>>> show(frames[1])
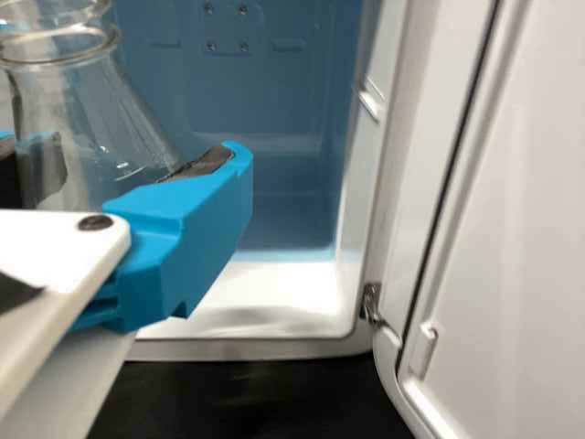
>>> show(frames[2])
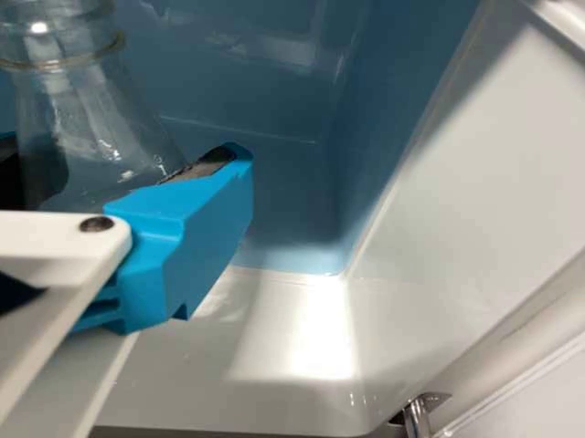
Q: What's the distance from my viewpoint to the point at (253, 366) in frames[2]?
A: 185 millimeters.
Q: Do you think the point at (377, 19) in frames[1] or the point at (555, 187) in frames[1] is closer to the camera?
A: The point at (555, 187) in frames[1].
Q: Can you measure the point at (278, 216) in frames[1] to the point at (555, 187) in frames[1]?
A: 293 millimeters.
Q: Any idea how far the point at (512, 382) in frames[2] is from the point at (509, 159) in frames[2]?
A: 62 millimeters.
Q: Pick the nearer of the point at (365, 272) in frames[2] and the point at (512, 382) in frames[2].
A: The point at (512, 382) in frames[2].
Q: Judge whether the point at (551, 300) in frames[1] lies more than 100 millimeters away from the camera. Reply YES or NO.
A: YES.
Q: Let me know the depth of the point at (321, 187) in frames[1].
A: 448 millimeters.
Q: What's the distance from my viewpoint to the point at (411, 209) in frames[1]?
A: 209 millimeters.
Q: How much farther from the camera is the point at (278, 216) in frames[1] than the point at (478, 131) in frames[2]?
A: 294 millimeters.
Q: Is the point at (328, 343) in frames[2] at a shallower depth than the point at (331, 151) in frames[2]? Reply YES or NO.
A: YES.
